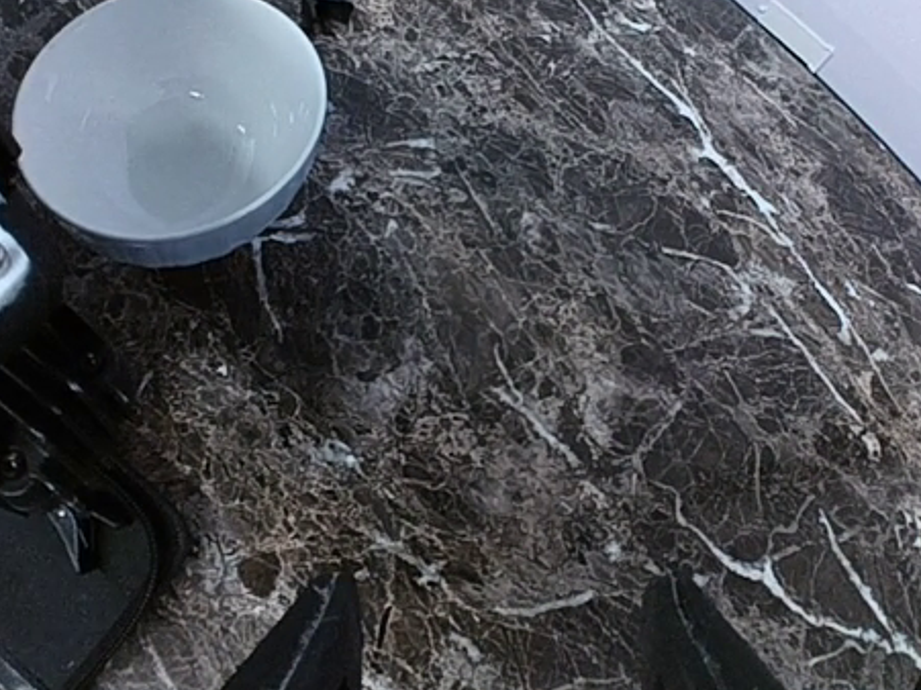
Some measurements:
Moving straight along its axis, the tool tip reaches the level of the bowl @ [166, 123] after 20.6 centimeters.
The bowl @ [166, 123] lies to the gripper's left.
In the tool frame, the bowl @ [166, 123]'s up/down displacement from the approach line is 2.0 centimeters up.
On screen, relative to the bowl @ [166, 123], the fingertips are lower.
